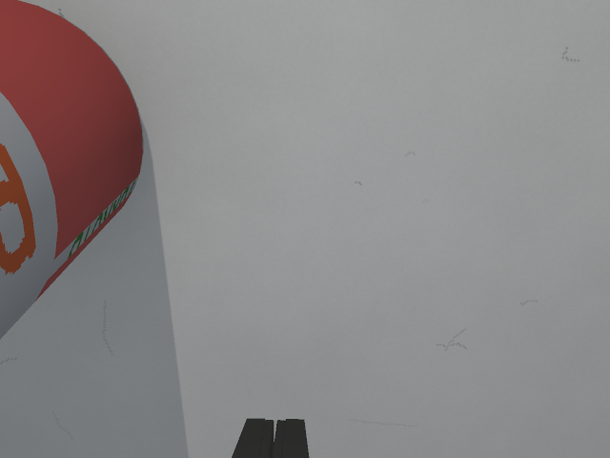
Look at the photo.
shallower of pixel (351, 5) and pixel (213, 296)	pixel (351, 5)
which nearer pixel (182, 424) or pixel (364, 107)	pixel (364, 107)
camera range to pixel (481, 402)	15.1 centimeters
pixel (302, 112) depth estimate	12.0 centimeters
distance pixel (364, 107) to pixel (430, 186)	2.5 centimeters
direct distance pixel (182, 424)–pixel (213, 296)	4.3 centimeters
